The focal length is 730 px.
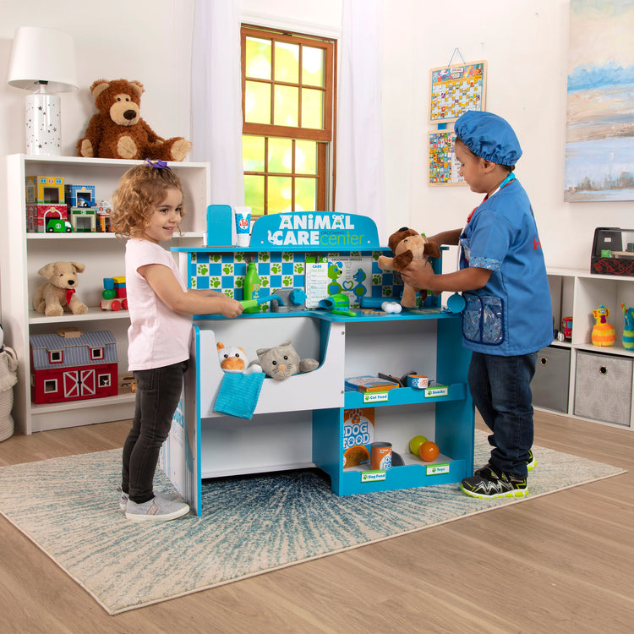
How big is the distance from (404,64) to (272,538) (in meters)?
3.40

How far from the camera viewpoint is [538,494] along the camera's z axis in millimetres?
2303

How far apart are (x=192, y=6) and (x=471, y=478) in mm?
2630

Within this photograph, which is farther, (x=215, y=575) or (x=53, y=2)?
(x=53, y=2)

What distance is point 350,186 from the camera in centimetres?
421

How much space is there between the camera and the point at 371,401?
2.25 metres

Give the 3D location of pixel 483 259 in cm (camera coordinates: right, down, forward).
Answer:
(47, -16, 209)

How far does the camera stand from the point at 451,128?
4293 millimetres

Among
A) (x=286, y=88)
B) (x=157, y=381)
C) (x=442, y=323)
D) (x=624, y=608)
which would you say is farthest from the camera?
(x=286, y=88)

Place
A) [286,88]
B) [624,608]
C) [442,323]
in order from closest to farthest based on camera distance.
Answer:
[624,608] → [442,323] → [286,88]

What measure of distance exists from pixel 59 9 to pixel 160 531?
2397 mm

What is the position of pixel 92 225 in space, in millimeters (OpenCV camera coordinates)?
(-953, -390, 3119)

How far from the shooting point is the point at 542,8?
377 cm

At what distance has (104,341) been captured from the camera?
316 centimetres

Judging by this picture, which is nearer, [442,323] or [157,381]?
[157,381]

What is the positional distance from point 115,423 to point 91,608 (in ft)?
5.37

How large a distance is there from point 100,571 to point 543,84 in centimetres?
319

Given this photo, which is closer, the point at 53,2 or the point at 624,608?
the point at 624,608

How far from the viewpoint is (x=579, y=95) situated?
3539mm

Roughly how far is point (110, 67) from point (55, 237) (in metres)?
0.93

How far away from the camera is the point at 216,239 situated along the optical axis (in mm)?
2211

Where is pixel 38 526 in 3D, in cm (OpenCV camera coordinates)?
(-76, 57, 201)

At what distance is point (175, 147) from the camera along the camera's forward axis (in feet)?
10.8
